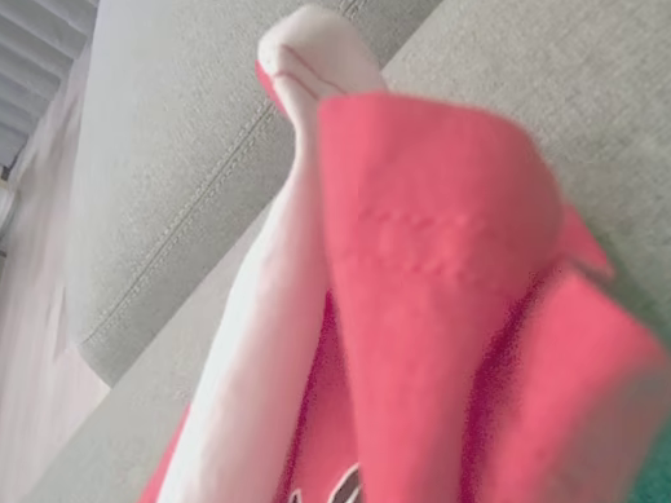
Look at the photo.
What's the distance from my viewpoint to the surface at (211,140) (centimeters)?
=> 44.5 centimeters
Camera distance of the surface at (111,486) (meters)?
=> 0.257 meters
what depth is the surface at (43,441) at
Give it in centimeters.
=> 165.0 centimeters
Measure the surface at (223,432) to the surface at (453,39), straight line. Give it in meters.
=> 0.141 meters
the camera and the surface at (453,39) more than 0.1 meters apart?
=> yes
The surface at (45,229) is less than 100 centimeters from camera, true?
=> no
